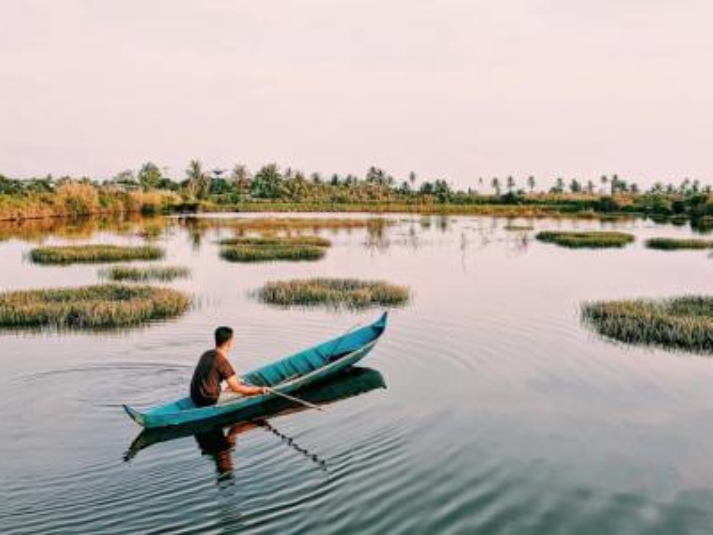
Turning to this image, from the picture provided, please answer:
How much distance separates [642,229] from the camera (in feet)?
209

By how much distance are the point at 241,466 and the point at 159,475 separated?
117cm

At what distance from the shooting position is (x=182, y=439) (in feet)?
38.5

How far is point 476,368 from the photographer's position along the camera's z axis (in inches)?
646

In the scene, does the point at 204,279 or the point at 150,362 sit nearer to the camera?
the point at 150,362

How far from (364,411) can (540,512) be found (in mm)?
4761

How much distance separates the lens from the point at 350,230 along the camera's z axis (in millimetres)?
58679

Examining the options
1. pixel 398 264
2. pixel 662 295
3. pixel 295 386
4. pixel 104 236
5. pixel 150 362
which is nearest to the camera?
pixel 295 386

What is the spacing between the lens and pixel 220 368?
11971 millimetres

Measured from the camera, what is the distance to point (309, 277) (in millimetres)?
29577

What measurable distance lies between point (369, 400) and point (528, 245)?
3465 centimetres

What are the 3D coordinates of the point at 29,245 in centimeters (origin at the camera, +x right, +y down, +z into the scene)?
(-2059, -140, 4496)

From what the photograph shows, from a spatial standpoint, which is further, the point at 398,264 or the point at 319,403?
the point at 398,264

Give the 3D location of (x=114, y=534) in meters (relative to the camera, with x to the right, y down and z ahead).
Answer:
(-2.84, 3.14, 8.39)

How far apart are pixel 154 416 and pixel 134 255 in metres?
26.7

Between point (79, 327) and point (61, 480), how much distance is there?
10.5 m

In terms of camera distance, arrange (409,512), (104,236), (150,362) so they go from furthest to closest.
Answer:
(104,236) > (150,362) > (409,512)

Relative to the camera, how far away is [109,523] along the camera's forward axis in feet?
28.4

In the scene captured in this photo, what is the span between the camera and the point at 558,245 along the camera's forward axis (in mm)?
46613

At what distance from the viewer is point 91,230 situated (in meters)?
59.1

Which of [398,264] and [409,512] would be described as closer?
[409,512]

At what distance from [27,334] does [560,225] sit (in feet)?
190

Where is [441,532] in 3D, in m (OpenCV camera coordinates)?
(1.02, 3.18, 8.47)
